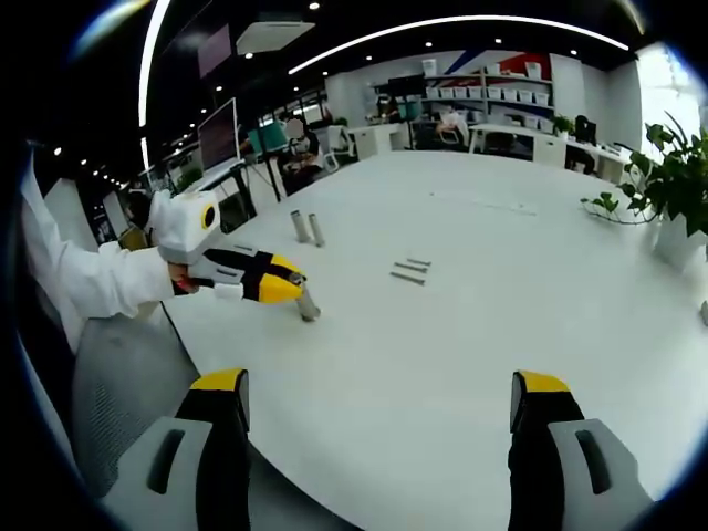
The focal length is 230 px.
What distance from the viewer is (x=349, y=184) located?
2.397 feet

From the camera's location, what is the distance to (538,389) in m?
0.07

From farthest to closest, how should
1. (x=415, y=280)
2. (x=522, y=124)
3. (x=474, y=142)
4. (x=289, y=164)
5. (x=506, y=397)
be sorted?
(x=522, y=124)
(x=474, y=142)
(x=289, y=164)
(x=415, y=280)
(x=506, y=397)

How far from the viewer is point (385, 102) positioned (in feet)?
12.49

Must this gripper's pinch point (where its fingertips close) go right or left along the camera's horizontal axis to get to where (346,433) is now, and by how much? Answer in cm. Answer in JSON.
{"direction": "left", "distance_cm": 2.3}

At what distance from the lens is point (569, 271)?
26.0cm

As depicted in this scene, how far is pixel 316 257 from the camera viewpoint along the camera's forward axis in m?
0.41

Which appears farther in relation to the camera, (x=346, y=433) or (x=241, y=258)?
(x=241, y=258)

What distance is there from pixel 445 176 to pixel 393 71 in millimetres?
5567

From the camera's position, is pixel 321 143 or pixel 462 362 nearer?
pixel 462 362

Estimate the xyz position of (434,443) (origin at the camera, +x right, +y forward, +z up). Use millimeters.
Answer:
(54, 150, -142)

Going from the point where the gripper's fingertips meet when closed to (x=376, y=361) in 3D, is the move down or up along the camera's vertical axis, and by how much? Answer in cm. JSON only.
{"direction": "down", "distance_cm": 3.0}

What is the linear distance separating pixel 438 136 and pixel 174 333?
14.724ft

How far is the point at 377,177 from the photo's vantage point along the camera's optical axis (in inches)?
29.27

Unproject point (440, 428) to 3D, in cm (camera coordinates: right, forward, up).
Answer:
(6.1, 15.9, -13.3)

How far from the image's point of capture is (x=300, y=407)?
194 mm

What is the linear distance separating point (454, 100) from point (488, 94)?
2.626 ft

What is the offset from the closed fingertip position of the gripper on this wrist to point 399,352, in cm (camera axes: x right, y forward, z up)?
(2.9, 10.5, -2.2)

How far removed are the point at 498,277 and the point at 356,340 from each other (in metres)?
0.20

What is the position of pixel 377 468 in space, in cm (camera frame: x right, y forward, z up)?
(0.8, 14.0, -16.0)

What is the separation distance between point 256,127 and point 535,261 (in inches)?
80.84

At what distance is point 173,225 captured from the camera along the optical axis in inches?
6.75

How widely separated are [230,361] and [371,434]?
198mm

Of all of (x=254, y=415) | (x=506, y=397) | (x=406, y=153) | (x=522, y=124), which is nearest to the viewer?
(x=506, y=397)

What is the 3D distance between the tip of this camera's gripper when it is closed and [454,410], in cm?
10.3

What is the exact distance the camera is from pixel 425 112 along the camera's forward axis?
4353 mm

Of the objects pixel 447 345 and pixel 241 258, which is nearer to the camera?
pixel 447 345
